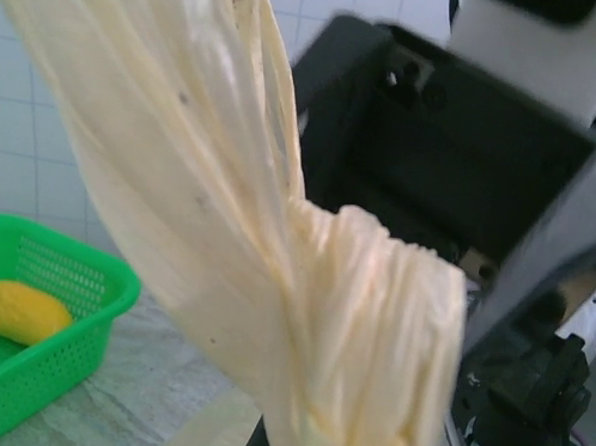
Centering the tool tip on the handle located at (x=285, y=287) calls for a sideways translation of four millimetres to the left.
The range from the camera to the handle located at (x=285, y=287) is sixty-three millimetres.
